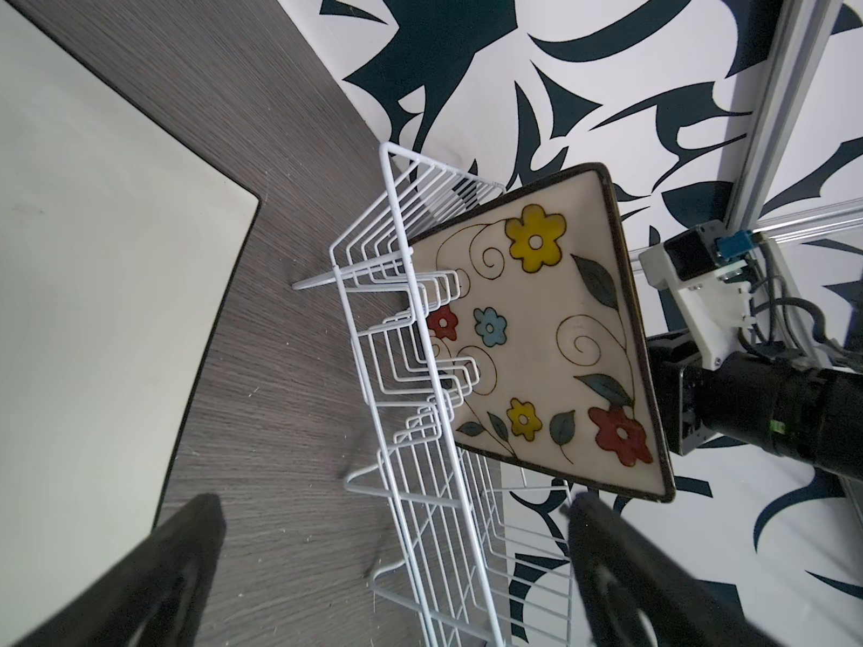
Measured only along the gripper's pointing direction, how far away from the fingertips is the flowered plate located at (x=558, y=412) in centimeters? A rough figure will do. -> About 16 cm
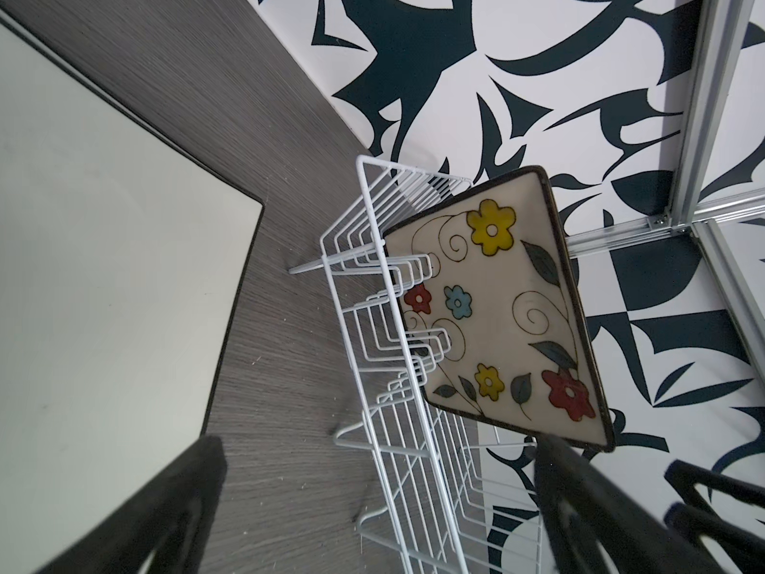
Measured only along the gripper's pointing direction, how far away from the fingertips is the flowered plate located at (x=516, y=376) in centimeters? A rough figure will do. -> About 16 cm
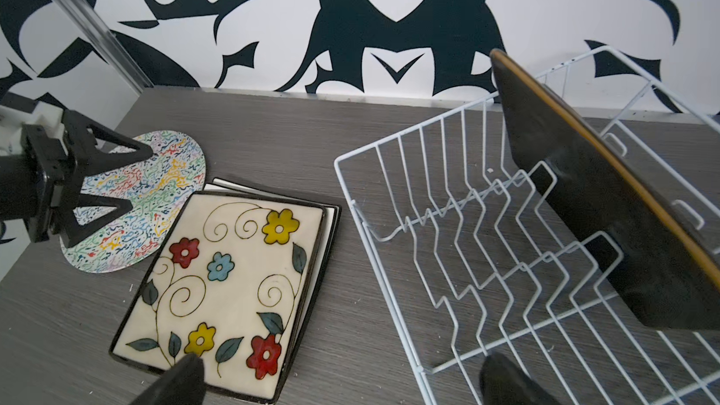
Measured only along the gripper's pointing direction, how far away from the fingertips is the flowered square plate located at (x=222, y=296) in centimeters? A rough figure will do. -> About 20 cm
